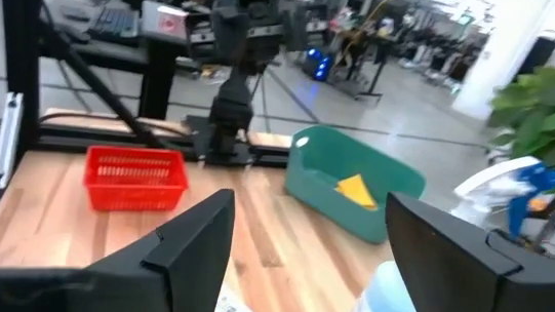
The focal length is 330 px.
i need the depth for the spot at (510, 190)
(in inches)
11.2
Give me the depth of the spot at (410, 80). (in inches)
215.1
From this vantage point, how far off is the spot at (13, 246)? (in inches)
16.8
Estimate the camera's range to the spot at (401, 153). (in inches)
144.2
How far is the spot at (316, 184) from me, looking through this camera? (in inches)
26.1
